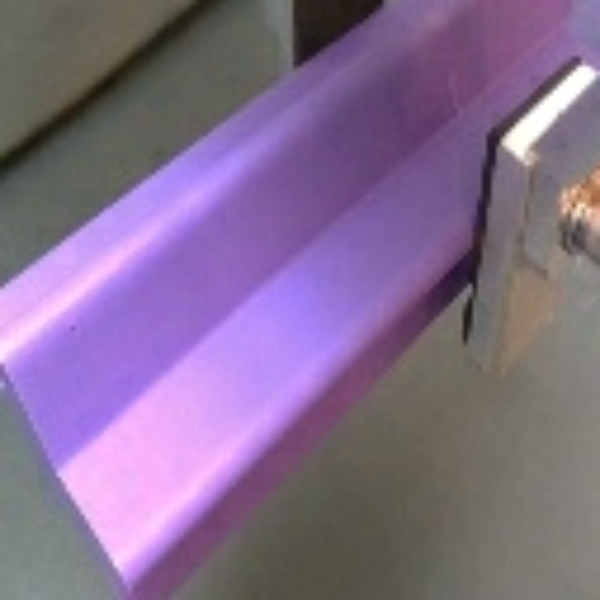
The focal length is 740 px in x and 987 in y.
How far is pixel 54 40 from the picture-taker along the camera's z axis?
0.985 ft

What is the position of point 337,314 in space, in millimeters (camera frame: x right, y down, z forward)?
(7, 2, 126)

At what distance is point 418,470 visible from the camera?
23.1cm

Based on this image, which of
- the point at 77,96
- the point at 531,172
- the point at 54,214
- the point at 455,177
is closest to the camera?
the point at 531,172

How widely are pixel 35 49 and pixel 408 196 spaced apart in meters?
0.20

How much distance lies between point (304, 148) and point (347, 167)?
0.01 meters

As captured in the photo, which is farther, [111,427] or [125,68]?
[125,68]

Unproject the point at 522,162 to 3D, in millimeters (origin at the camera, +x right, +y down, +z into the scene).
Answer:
(34, -16, 113)

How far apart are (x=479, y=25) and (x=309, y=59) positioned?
0.04 metres

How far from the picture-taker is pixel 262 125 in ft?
0.44

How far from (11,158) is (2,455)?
3.99 inches

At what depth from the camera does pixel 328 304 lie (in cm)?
12.8

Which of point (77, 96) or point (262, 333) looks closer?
point (262, 333)

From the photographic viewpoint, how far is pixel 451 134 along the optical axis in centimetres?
15.9

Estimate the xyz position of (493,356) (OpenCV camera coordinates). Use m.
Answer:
(0.037, 0.008, 0.138)

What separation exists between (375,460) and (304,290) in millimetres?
112

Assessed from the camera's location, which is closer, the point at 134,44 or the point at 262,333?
the point at 262,333

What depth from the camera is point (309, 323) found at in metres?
0.13

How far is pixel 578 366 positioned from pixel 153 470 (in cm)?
18.0

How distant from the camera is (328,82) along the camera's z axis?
14.1 cm

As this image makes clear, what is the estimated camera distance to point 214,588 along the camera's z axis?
213 mm

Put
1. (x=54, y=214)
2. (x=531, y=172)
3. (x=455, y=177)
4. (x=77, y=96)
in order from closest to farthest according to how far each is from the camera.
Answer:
1. (x=531, y=172)
2. (x=455, y=177)
3. (x=54, y=214)
4. (x=77, y=96)

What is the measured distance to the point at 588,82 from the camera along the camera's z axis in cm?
11.8
